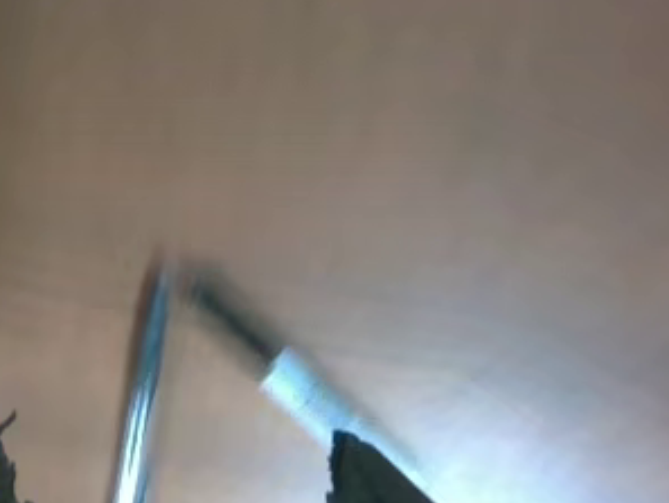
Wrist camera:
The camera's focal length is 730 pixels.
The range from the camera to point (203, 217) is 31.6 cm.
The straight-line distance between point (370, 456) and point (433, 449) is 26.9 cm.
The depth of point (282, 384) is 33.2 cm.
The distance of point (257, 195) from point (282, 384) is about 8.5 cm.
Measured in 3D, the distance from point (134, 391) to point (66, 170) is 10.3 cm.
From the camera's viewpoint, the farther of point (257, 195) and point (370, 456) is point (257, 195).
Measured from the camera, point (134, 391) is 32.0 cm away.
